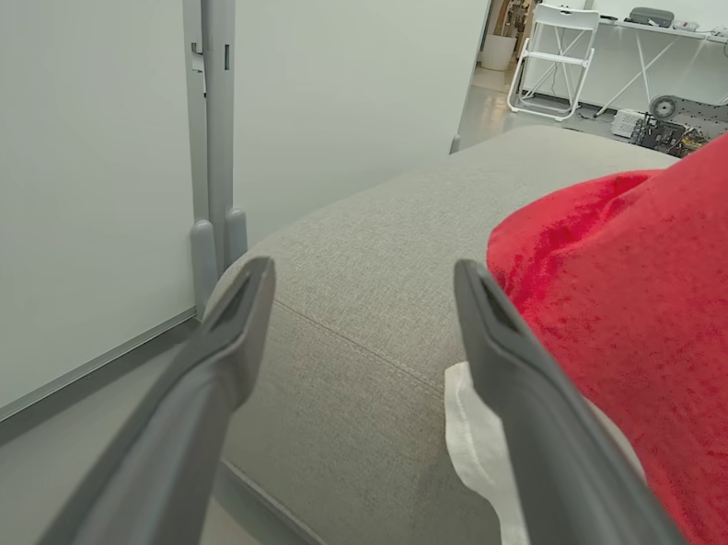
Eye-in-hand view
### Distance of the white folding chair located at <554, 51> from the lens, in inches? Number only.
137

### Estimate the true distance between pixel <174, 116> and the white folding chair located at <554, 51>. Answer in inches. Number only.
147

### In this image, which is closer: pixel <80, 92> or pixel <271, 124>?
pixel <80, 92>

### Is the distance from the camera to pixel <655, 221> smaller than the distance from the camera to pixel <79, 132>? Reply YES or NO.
YES

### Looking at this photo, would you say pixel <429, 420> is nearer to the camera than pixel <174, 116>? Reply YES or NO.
YES

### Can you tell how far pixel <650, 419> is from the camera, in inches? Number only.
7

